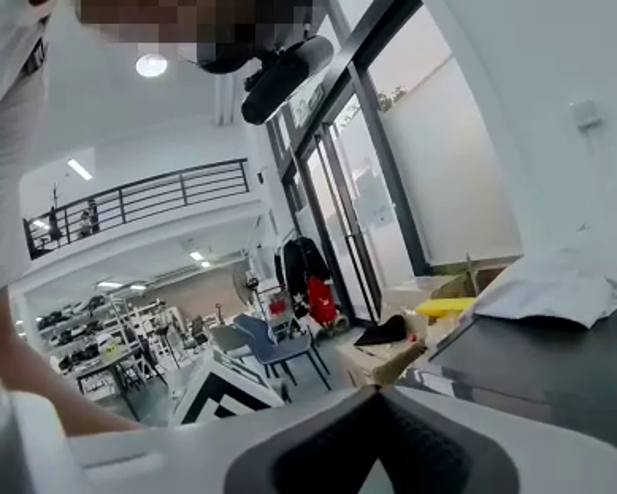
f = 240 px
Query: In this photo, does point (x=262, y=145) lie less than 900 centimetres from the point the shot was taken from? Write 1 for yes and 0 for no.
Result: 1
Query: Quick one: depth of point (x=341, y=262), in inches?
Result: 115.3 inches.
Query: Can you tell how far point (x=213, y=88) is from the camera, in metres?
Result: Estimated at 4.330 metres.
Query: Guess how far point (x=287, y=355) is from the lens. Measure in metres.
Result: It's 1.752 metres away.
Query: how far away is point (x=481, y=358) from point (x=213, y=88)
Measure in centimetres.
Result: Roughly 563.8 centimetres.
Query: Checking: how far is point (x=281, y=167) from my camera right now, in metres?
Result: Approximately 3.931 metres.
